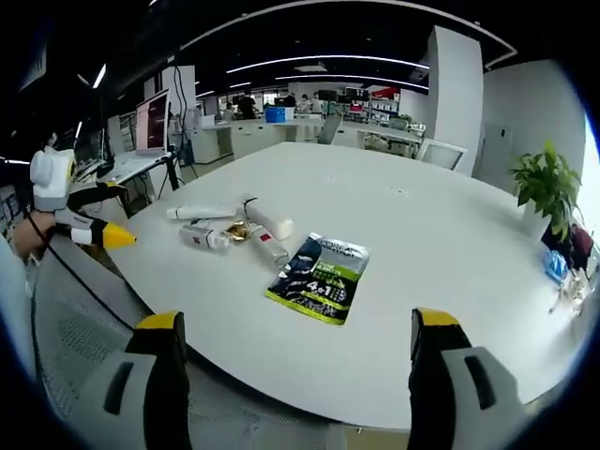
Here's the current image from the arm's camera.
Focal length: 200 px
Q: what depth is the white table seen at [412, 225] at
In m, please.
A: 0.397 m.
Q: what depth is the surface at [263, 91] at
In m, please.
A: 4.829 m.
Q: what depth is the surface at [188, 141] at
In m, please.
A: 3.244 m.
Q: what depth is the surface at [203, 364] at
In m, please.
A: 0.174 m.
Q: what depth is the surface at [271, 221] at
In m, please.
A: 0.356 m.
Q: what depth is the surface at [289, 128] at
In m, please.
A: 2.813 m.
